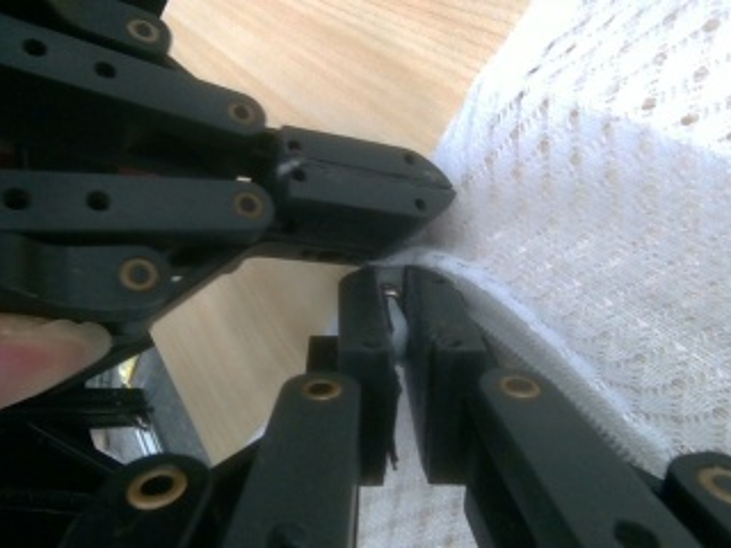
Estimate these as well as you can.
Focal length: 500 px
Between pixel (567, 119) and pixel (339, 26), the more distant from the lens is pixel (339, 26).
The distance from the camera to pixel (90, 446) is one thousand one hundred seventy-two millimetres.
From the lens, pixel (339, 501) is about fifty-five millimetres away.
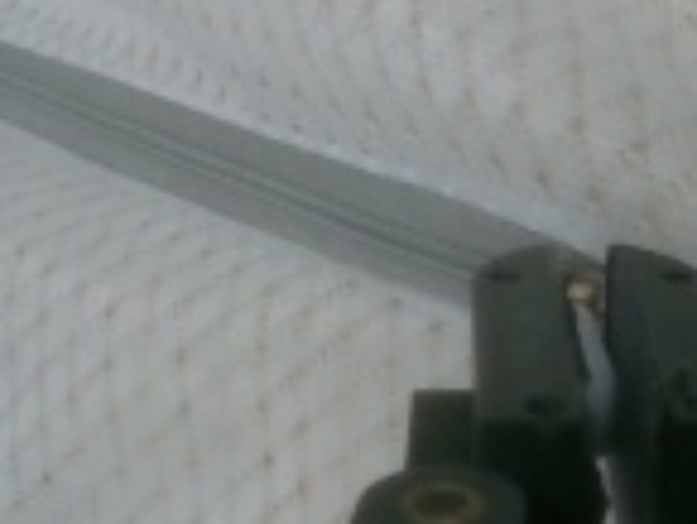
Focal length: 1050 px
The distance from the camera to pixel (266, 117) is one hundred seventy-eight millimetres.
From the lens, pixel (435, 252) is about one hundred fifty-eight millimetres away.
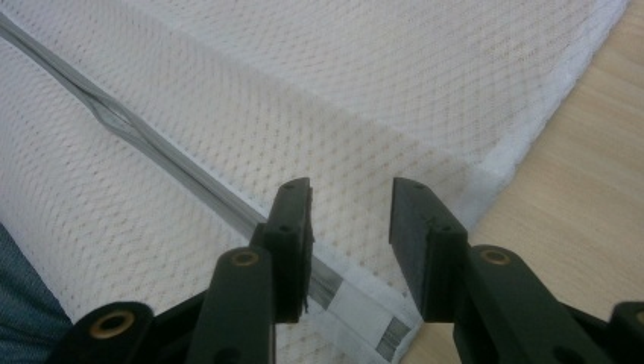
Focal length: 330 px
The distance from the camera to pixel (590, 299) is one hundred twenty-six millimetres.
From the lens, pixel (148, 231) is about one hundred seventy-five millimetres away.
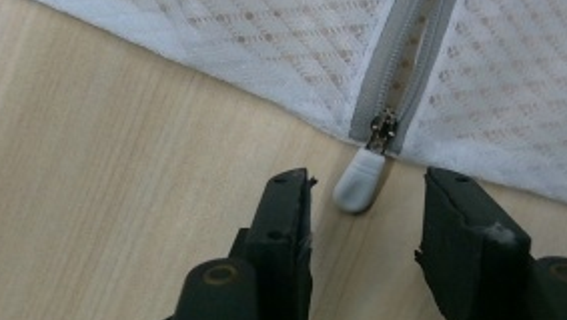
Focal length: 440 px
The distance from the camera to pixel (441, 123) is one hundred twenty-eight millimetres.
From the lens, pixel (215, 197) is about one hundred thirty-eight millimetres away.
